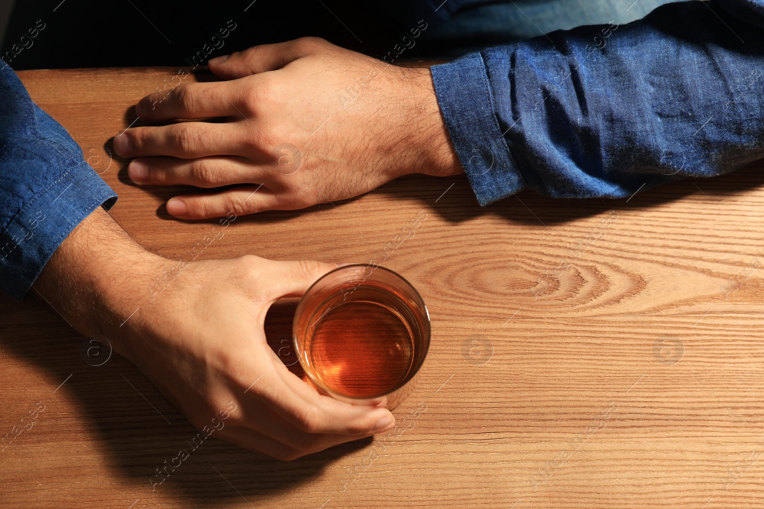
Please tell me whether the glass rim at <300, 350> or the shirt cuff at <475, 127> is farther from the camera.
shirt cuff
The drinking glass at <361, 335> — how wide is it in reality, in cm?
8.7
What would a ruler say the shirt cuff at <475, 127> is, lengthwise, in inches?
3.9
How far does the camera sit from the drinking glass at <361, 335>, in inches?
16.4
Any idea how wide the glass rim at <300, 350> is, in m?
0.080
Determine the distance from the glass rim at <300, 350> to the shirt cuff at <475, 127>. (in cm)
19.4
